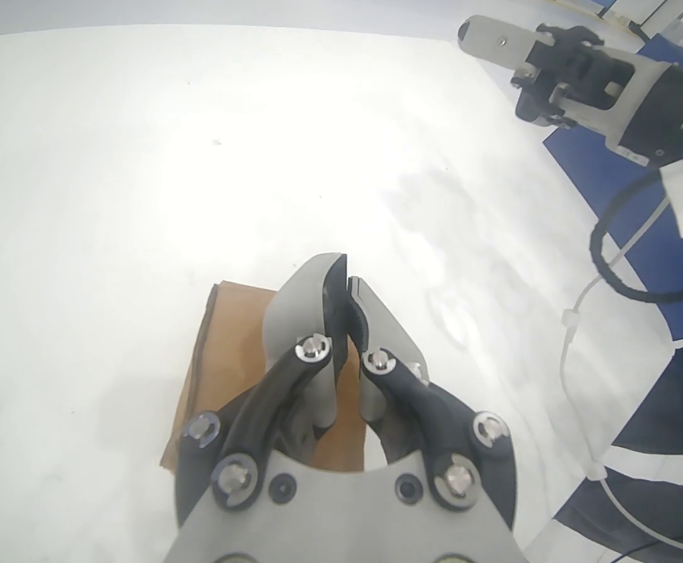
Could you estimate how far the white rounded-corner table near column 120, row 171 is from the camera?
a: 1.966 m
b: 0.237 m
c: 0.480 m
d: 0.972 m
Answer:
b
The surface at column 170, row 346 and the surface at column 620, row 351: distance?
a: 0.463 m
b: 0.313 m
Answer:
a
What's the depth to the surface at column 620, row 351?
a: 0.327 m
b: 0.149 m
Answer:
a
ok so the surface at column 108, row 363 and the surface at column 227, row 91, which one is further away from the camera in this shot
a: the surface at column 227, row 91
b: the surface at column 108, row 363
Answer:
a
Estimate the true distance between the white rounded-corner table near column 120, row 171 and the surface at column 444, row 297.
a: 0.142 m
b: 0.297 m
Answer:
b
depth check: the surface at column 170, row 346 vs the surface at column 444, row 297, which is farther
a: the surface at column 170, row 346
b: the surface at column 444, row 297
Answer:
b
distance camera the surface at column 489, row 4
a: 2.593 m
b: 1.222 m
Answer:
a
